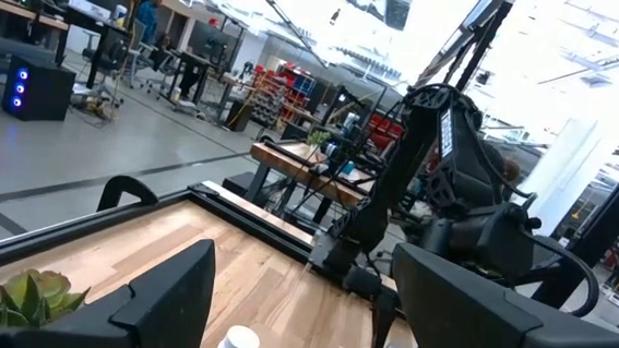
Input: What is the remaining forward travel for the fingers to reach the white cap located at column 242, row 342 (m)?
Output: ~0.190 metres.
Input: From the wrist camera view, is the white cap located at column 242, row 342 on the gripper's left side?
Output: Yes.
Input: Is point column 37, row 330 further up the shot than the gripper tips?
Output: No.
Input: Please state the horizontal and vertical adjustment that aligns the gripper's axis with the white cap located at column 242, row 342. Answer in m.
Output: Left by 0.046 metres, then down by 0.202 metres.
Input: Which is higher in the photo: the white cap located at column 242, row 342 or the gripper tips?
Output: The gripper tips.
